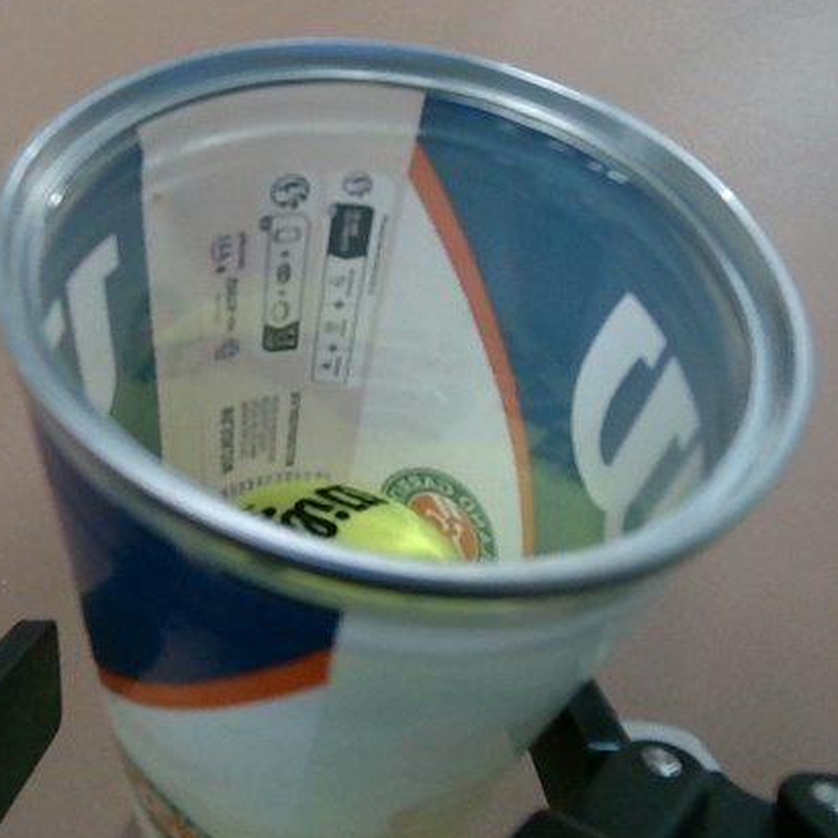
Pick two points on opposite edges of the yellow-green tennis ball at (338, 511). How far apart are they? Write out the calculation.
Physical span ≈ 4.1 cm
Endpoints: (256, 488), (452, 544)
Span in the image = sqrt((452 - 256)^2 + (544 - 488)^2) = 204 px
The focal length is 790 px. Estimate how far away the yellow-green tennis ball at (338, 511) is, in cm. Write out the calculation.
Distance = focal length * physical span / span in the image = 790 * 4.1 / 204 = 15.9 cm
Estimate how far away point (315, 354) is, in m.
0.139
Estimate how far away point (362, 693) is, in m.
0.079
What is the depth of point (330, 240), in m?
0.121
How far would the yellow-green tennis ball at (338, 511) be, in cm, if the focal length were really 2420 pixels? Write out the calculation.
Distance = focal length * physical span / span in the image = 2420 * 4.1 / 204 = 48.6 cm
